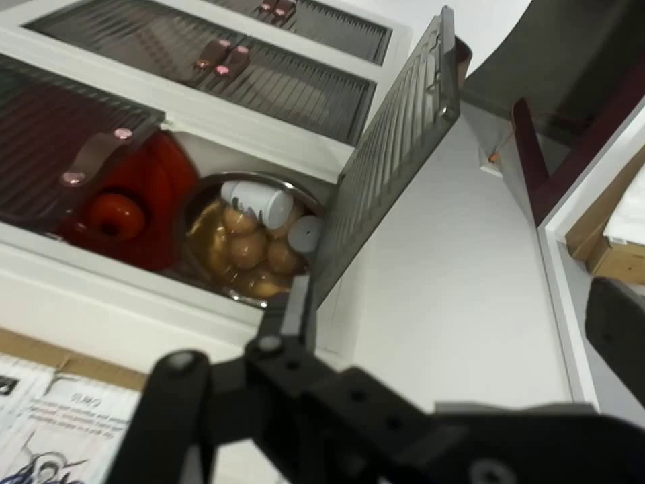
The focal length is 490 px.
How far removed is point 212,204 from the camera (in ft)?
1.821

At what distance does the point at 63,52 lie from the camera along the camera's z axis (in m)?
0.539

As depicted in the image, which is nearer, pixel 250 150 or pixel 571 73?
pixel 250 150

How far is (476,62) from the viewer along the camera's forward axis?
99.2 cm

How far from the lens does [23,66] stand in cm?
51.0

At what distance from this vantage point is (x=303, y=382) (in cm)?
10.3

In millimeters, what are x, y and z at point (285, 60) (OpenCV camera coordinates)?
(-51, -254, 694)

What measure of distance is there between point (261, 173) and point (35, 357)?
0.825 feet

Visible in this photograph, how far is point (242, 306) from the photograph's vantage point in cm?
34.8

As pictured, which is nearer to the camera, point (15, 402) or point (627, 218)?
point (15, 402)

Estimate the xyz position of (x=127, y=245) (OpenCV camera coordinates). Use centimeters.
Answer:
(-23.9, 0.5, 62.8)

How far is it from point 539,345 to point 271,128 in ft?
2.266

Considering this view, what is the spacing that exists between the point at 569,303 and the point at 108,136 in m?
0.910

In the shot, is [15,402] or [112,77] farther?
[112,77]

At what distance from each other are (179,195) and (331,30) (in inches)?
16.82

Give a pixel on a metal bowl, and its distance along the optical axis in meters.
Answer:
(214, 185), 0.533 meters

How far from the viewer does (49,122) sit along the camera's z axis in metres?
0.457

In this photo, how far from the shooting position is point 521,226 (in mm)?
1230
